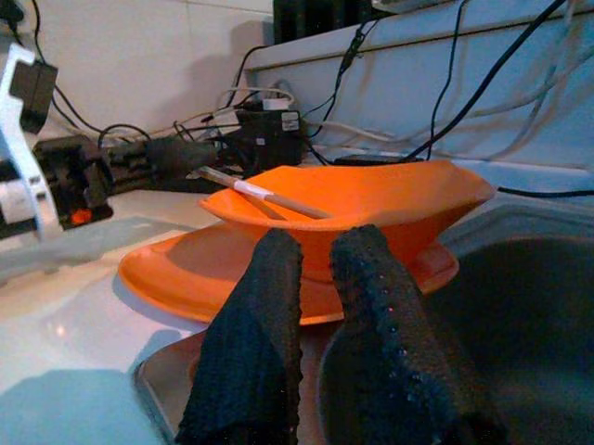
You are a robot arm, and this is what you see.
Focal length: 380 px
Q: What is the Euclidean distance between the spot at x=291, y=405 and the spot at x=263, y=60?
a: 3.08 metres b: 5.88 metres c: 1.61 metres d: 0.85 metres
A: d
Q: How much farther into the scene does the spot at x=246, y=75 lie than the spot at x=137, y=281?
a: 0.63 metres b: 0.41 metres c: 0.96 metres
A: a
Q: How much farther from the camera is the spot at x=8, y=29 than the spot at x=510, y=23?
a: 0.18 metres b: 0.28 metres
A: a
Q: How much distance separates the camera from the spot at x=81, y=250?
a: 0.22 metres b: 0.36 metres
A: b
